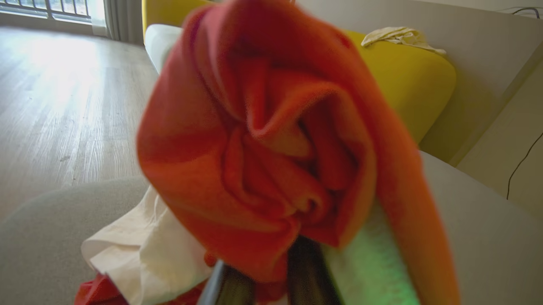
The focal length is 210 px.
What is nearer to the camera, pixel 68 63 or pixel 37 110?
pixel 37 110

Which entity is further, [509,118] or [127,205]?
[509,118]

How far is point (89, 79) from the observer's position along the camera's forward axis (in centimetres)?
139.1

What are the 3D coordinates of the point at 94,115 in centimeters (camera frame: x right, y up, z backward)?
(-90.1, 18.9, -105.8)

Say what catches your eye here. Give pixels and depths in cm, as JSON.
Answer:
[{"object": "seat", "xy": [43, 224], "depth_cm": 22.4}, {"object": "yellow cushion", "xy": [415, 80], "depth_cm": 74.3}]

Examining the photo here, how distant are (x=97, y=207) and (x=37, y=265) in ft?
0.26

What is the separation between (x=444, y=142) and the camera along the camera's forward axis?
86.2 centimetres

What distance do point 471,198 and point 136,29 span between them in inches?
137.25

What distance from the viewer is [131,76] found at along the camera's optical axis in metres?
1.62

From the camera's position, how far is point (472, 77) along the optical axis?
0.77m

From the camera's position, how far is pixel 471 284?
0.917ft

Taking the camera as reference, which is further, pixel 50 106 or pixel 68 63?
pixel 68 63

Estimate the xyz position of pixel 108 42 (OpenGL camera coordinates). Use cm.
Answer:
(-184.2, 125.6, -233.2)

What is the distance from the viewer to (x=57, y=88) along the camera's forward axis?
1202mm

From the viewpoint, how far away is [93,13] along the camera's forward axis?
239.0 centimetres

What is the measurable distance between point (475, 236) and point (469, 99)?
0.67 meters

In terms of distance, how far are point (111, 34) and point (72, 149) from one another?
8.205ft

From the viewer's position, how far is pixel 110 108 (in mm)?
1145
